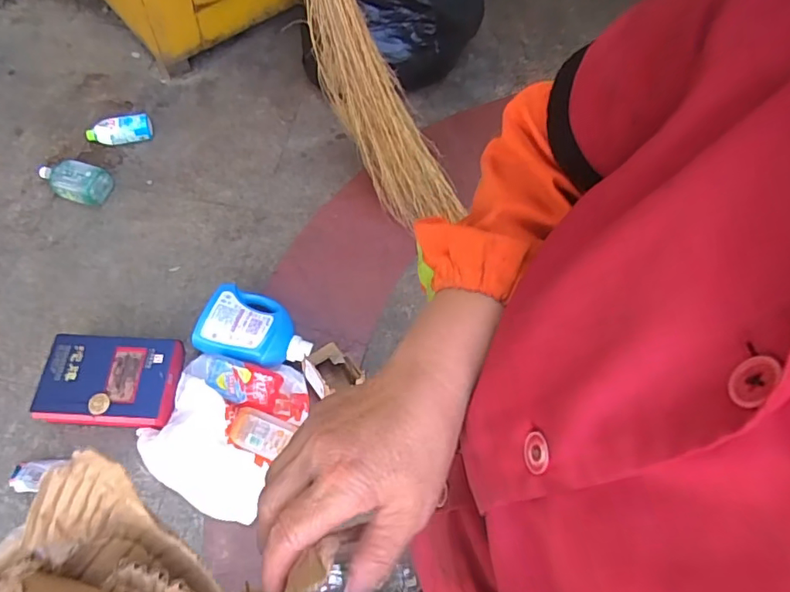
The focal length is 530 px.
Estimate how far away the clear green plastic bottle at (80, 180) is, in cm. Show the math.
Endpoints: (38, 170), (112, 192)
Actual span ≈ 22.2 cm
Span in pixels = √((112 - 38)² + (192 - 170)²) = 77 px
Distance = focal length · actual span / span in pixels = 530 · 22.2 / 77 = 152.8 cm
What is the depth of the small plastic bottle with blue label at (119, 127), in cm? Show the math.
Endpoints: (85, 137), (152, 125)
Actual span ≈ 20.9 cm
Span in pixels = √((152 - 85)² + (137 - 125)²) = 68 px
Distance = focal length · actual span / span in pixels = 530 · 20.9 / 68 = 162.9 cm
